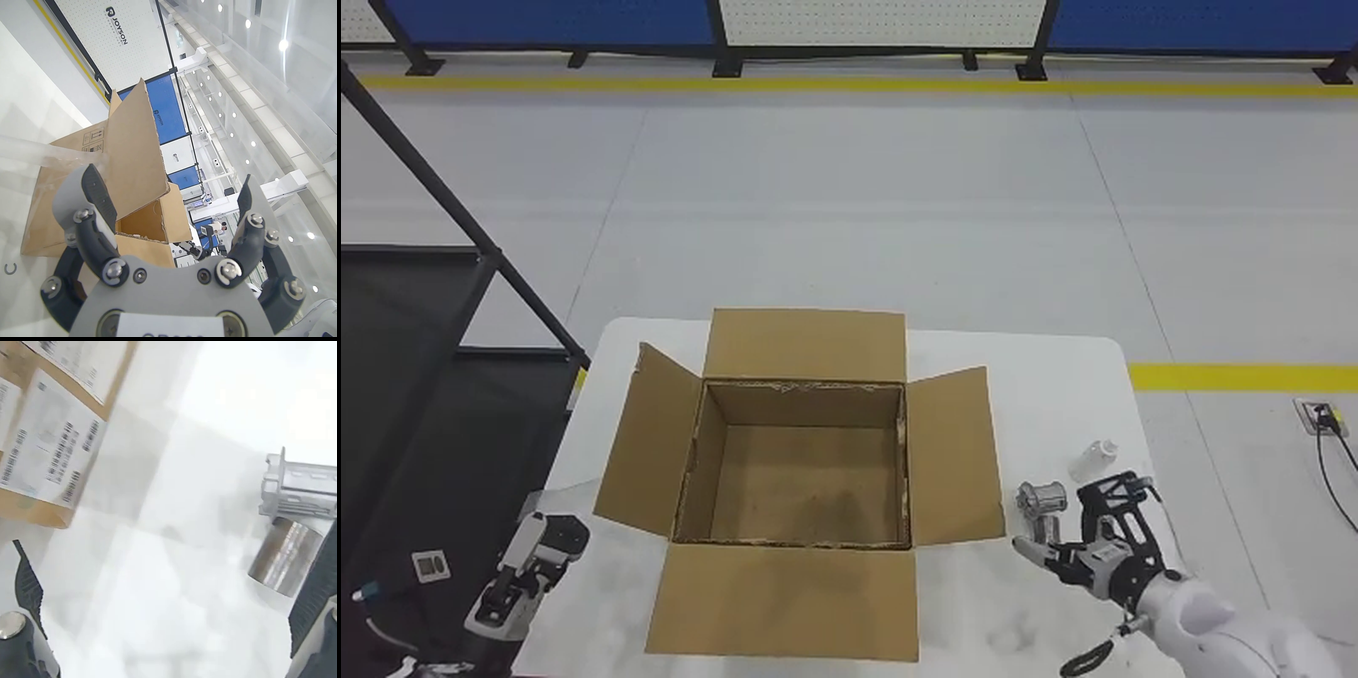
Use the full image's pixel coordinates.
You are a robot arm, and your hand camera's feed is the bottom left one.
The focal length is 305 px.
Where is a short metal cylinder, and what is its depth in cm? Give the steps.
Position in the image: (280, 556)
Opposite edges: (270, 588), (301, 524)
Apparent span = sqrt((301 - 270)**2 + (588 - 524)**2) = 71 px
True span ~ 5.3 cm
Distance = focal length * true span / apparent span = 305 * 5.3 / 71 = 22.8 cm
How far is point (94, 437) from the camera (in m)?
0.316
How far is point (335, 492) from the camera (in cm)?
20.6
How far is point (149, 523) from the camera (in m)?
0.294
